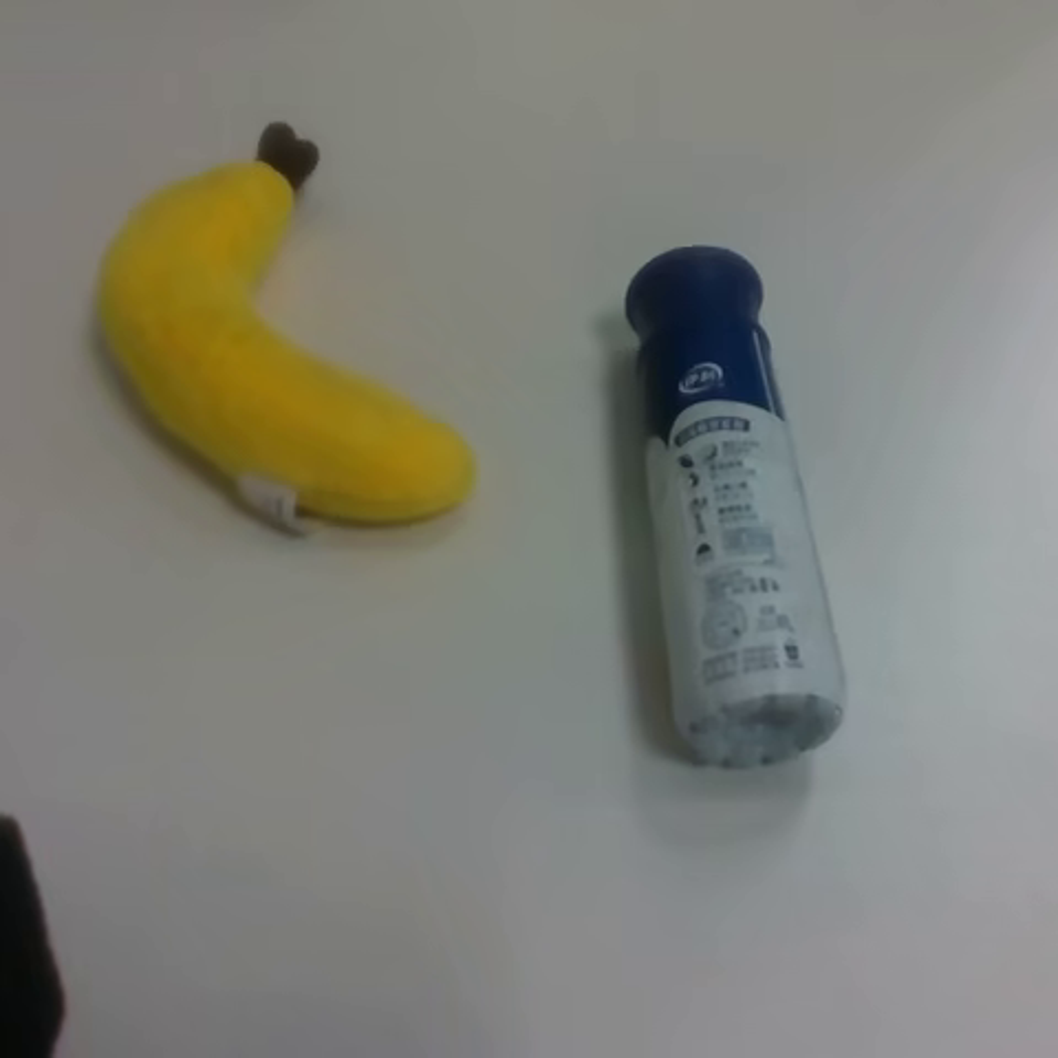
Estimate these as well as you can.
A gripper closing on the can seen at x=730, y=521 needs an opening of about 4.5cm.
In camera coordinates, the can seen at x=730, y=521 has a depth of 38.3cm.
